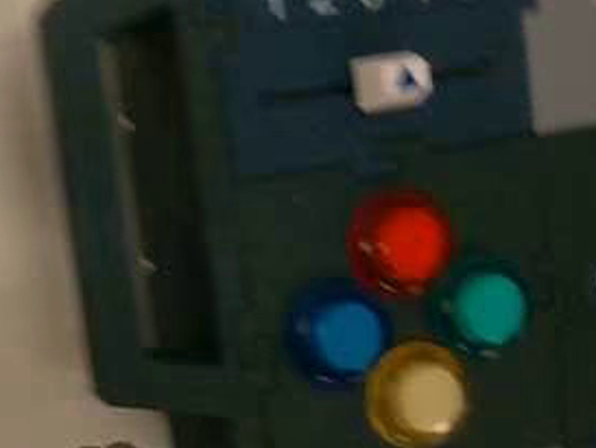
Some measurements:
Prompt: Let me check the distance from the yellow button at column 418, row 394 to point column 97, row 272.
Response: 4.1 inches.

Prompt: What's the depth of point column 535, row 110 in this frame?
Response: 12.7 inches.

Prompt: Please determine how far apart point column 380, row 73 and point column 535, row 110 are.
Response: 2.4 inches.

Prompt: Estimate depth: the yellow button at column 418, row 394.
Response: 11.7 inches.

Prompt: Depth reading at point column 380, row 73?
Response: 11.3 inches.

